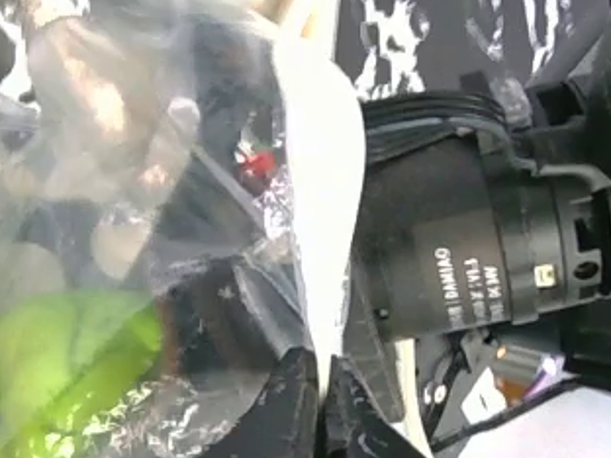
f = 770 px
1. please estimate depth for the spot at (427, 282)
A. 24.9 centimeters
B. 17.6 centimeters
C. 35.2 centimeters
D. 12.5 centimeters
B
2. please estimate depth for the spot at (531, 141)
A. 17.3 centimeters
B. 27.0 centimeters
A
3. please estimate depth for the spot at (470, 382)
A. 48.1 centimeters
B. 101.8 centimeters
A
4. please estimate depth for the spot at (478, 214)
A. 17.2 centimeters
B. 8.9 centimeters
A
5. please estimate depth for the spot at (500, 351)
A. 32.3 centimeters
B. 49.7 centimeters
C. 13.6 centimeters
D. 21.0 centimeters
B
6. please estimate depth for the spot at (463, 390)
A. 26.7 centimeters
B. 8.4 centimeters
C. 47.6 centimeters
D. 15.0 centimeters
C
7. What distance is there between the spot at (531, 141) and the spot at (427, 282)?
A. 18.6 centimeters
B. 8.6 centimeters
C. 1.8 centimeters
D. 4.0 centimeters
D
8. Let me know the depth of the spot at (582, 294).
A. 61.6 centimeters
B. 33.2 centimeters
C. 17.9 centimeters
C
